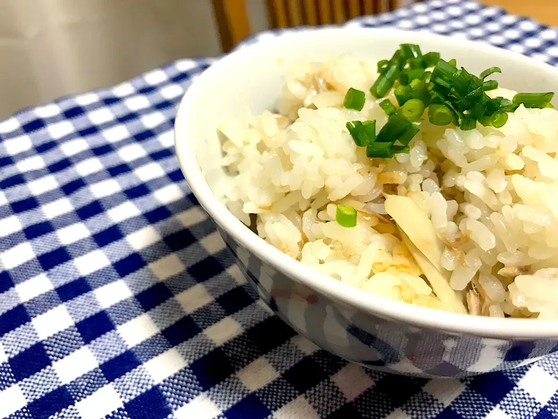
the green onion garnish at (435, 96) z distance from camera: 18 cm
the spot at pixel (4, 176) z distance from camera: 25 cm
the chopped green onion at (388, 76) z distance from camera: 20 cm
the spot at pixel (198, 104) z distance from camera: 20 cm
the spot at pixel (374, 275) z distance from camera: 16 cm
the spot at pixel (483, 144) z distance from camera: 18 cm
